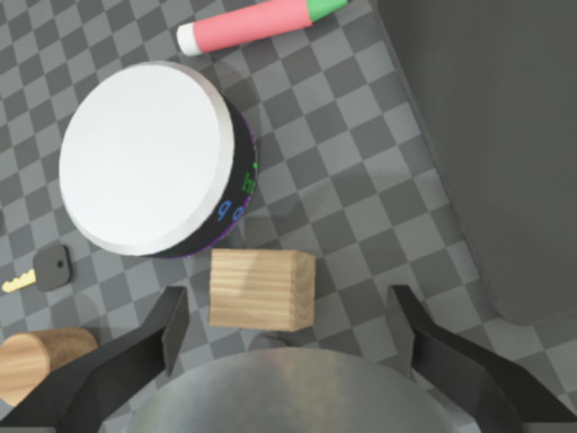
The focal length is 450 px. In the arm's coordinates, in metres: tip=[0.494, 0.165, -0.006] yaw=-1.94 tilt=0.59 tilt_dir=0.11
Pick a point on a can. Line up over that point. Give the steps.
Can: at (157, 162)
Spot straight below the gripper: (299, 301)
Offset right in the picture ≈ -0.050 m
Offset up in the picture ≈ 0.057 m
Picture right, in the arm's axes = (cos(yaw), sin(yaw)) = (cos(-1.94), sin(-1.94)) = (-0.361, -0.933)
Picture up, in the arm's axes = (-sin(yaw), cos(yaw)) = (0.933, -0.361)
Move = offset right * picture right + offset up * picture up = -0.050 * (-0.361, -0.933) + 0.057 * (0.933, -0.361) = (0.071, 0.026) m
New position = tip + move = (0.494, 0.165) + (0.071, 0.026) = (0.565, 0.191) m
Distance to move = sqrt(0.071^2 + 0.026^2) = 0.076 m
Lined up before moving (within 0.02 m)? 0.076 >= 0.02, so no
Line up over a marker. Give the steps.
Marker: at (253, 24)
Spot straight below the gripper: (299, 301)
Offset right in the picture ≈ -0.017 m
Offset up in the picture ≈ 0.126 m
Picture right, in the arm's axes = (cos(yaw), sin(yaw)) = (cos(-1.94), sin(-1.94)) = (-0.361, -0.933)
Picture up, in the arm's axes = (-sin(yaw), cos(yaw)) = (0.933, -0.361)
Move = offset right * picture right + offset up * picture up = -0.017 * (-0.361, -0.933) + 0.126 * (0.933, -0.361) = (0.124, -0.030) m
New position = tip + move = (0.494, 0.165) + (0.124, -0.030) = (0.618, 0.135) m
Distance to move = sqrt(0.124^2 + (-0.030)^2) = 0.128 m
Lined up before moving (within 0.02 m)? 0.128 >= 0.02, so no
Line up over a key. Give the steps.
Key: at (46, 271)
Spot straight below the gripper: (299, 301)
Offset right in the picture ≈ -0.134 m
Offset up in the picture ≈ 0.016 m
Picture right, in the arm's axes = (cos(yaw), sin(yaw)) = (cos(-1.94), sin(-1.94)) = (-0.361, -0.933)
Picture up, in the arm's axes = (-sin(yaw), cos(yaw)) = (0.933, -0.361)
Move = offset right * picture right + offset up * picture up = -0.134 * (-0.361, -0.933) + 0.016 * (0.933, -0.361) = (0.063, 0.119) m
New position = tip + move = (0.494, 0.165) + (0.063, 0.119) = (0.557, 0.284) m
Distance to move = sqrt(0.063^2 + 0.119^2) = 0.135 m
Lined up before moving (within 0.02 m)? 0.135 >= 0.02, so no
